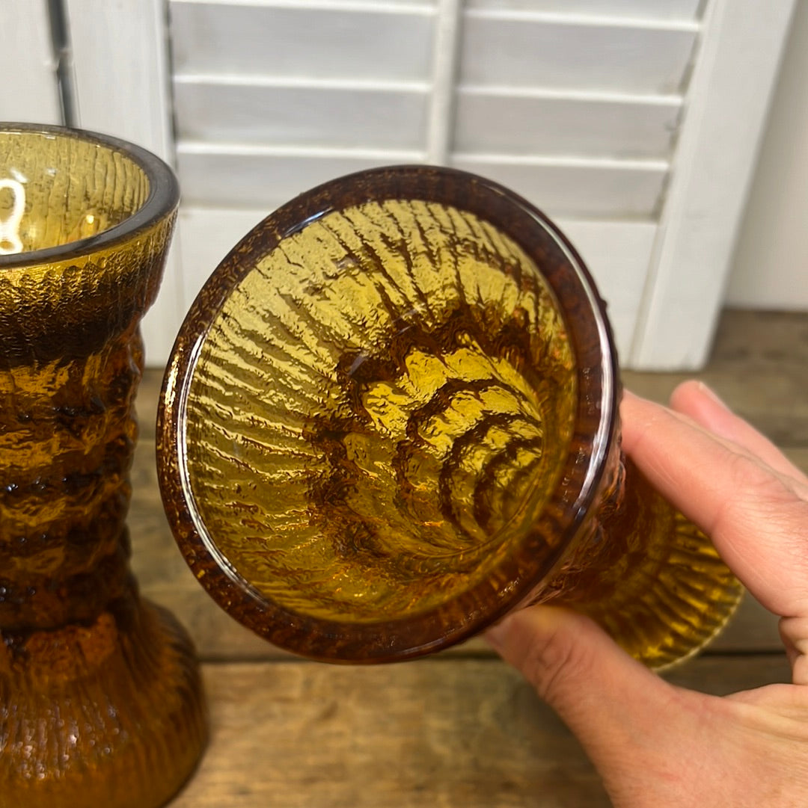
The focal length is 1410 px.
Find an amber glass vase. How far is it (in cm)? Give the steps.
Location: (417, 433)
Edge pixels: (207, 288), (708, 635)
Apparent size = sqrt((708 - 207)^2 + (635 - 288)^2) = 609 px
Real size: about 11.9 cm
Depth = focal length * real size / apparent size = 1410 * 11.9 / 609 = 27.6 cm
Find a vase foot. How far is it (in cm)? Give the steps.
Location: (655, 579)
Edge pixels: (625, 461), (687, 657)
Apparent size = sqrt((687 - 625)^2 + (657 - 461)^2) = 206 px
Real size: about 4.4 cm
Depth = focal length * real size / apparent size = 1410 * 4.4 / 206 = 30.1 cm
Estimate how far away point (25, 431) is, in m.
0.259
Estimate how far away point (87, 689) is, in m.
0.293
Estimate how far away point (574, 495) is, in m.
0.225
